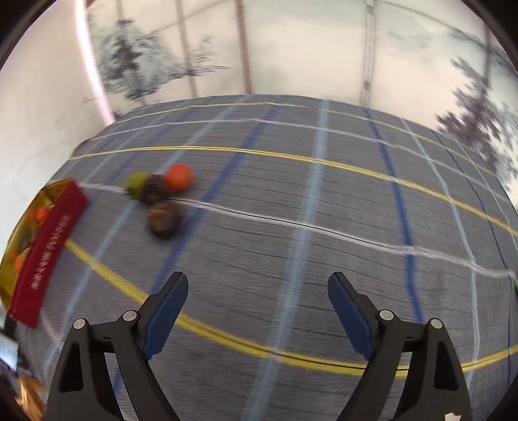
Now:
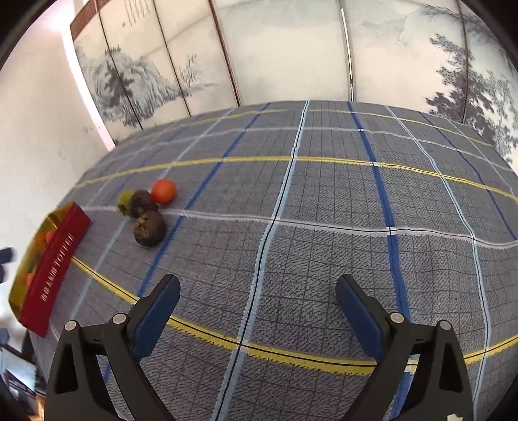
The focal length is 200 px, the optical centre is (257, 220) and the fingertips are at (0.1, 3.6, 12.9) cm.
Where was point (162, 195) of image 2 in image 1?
[178, 182]
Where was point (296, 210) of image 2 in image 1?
[324, 217]
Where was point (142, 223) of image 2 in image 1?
[159, 214]
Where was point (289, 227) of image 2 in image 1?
[320, 234]
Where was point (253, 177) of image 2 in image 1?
[278, 176]
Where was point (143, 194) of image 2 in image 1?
[159, 180]
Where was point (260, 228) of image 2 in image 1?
[292, 234]
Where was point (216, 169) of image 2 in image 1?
[237, 160]
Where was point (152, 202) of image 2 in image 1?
[165, 188]
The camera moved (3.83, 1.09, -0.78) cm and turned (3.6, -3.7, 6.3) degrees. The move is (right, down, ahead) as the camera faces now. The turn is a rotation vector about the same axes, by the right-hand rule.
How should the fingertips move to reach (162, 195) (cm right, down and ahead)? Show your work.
Match in image 1: (178, 182)
Lens distortion: too large to triangulate
Estimated depth ≈ 22.2 cm
Right of the camera ≈ -11.6 cm
Down from the camera ≈ -3.1 cm
From the fingertips = (right, down, depth) - fingertips = (-11.6, -3.1, 22.2) - (0.1, 3.6, 12.9) = (-11.7, -6.7, 9.3) cm
Would closing now pinch that exact spot? no
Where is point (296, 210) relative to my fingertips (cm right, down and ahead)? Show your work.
Match in image 1: (324, 217)
Lens distortion: small
With the camera's turn undone = (324, 217) rotated by (-3.6, 3.7, -6.3) degrees = (339, 221)
Shift in x = 339 - 296 = 43 px
Pixels from centre = 339 - 257 = 82 px
Depth = (focal length × move right - pixels from centre × move ahead) / shift = (200 × 3.83 - 82 × (-0.78)) / 43 = (766 - (-63.96)) / 43 = 829.96 / 43 = 19.3 cm
Right of the camera = (x - centre x) × depth / focal length = (296 - 257) × 19.3 / 200 = 3.8 cm
Down from the camera = (y - centre y) × depth / focal length = (210 - 220) × 19.3 / 200 = -1.0 cm
From the fingertips = (right, down, depth) - fingertips = (3.8, -1.0, 19.3) - (0.1, 3.6, 12.9) = (3.7, -4.6, 6.4) cm
Would closing now pinch that exact spot? no
